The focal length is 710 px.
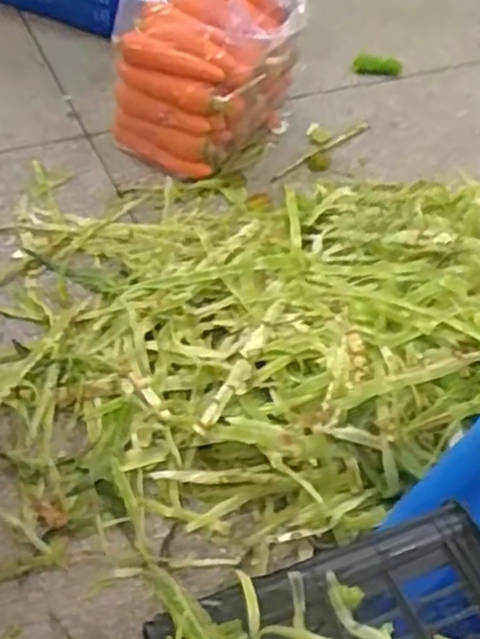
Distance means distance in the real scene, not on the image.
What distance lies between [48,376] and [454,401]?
54.3 centimetres

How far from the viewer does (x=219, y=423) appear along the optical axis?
0.912 meters

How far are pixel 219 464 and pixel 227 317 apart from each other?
8.88 inches

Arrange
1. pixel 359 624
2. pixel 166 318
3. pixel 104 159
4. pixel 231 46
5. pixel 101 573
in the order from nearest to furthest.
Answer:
pixel 359 624 → pixel 101 573 → pixel 166 318 → pixel 231 46 → pixel 104 159

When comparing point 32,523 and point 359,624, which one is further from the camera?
point 32,523

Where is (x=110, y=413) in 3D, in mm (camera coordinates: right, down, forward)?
(-175, 128, 943)

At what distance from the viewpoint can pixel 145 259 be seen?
3.877ft

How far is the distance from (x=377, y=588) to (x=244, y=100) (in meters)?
0.894

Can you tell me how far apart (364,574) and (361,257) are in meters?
0.670

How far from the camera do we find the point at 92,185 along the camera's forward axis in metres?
1.261

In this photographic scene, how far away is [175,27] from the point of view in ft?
3.747

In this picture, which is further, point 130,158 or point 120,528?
point 130,158

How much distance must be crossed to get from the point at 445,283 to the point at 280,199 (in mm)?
387

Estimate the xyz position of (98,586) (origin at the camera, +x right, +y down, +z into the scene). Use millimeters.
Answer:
(-171, 324, 828)

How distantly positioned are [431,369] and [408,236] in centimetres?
23.2

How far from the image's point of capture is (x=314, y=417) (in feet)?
3.028

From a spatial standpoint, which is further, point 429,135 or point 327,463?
point 429,135

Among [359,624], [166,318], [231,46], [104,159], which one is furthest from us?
[104,159]

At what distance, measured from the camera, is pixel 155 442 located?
0.925 metres

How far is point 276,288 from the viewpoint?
3.605ft

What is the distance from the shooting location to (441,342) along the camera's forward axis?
967 mm

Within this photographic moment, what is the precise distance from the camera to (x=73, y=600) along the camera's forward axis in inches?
31.95

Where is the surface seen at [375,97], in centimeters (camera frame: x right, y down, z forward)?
(27.7, -45.5, 155.5)
